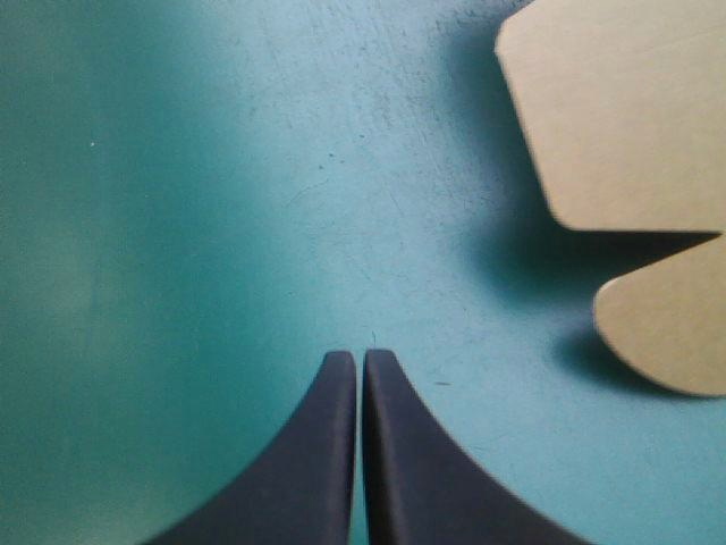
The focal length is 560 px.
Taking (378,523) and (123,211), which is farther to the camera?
(123,211)

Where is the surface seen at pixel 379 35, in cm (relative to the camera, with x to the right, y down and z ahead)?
(1.8, -18.2, 49.2)

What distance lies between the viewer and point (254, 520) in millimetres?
62

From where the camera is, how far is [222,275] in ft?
1.269

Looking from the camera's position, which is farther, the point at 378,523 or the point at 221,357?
the point at 221,357

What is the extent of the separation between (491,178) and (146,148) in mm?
266

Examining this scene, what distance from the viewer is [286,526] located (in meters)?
0.060

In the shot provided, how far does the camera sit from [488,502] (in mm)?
66

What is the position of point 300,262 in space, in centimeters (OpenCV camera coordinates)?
(-4.1, 1.3, 38.9)

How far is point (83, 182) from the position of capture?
42.6 centimetres

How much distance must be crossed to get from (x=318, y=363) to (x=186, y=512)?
11.0cm

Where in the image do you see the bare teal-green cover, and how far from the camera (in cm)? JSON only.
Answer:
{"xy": [171, 226], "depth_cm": 40.6}

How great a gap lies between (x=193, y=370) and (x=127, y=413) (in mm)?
45

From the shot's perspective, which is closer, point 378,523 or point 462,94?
point 378,523

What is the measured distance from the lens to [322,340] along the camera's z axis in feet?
1.190

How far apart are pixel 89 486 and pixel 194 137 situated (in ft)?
0.833

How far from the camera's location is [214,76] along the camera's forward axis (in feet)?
1.554

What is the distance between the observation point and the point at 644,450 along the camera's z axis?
1.070 feet
